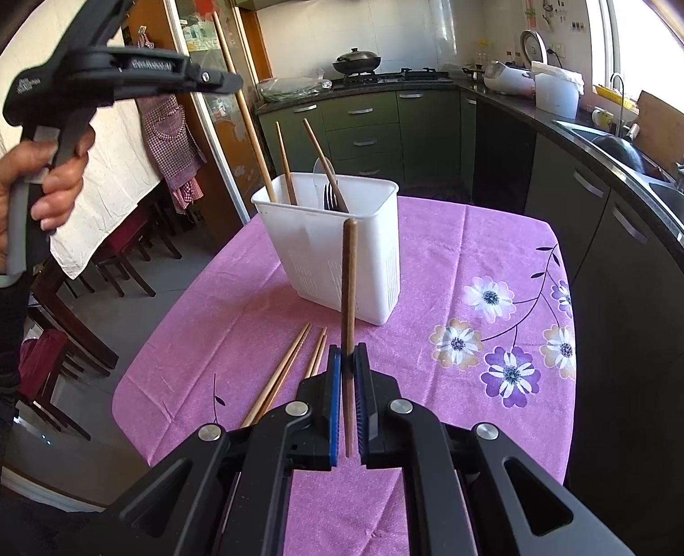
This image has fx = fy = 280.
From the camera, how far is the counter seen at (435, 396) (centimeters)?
about 24.8 cm
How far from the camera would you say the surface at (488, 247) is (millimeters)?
about 381 mm
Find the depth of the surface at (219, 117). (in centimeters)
about 115.4 cm
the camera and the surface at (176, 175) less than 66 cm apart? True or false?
false
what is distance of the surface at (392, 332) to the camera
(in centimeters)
about 31.3 cm
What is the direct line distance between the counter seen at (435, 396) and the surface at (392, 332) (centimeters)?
about 9.2 cm
